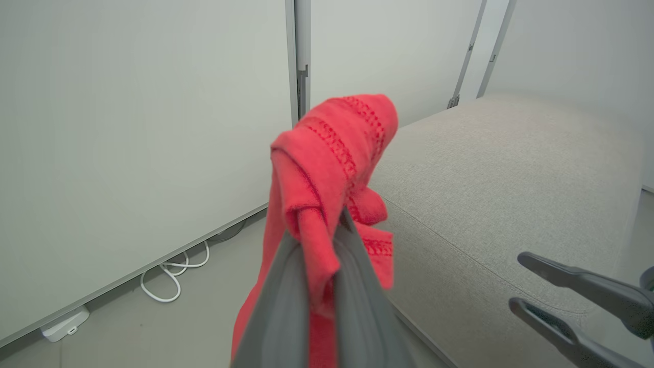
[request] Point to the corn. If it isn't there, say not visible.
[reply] not visible
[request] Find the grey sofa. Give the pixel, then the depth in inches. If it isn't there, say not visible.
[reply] (500, 168), 20.6 inches
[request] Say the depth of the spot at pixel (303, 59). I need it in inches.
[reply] 27.6 inches
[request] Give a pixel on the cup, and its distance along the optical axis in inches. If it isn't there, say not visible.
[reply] not visible
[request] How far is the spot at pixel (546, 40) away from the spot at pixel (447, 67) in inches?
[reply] 16.5 inches
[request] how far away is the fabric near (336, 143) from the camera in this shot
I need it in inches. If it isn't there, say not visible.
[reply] 3.0 inches
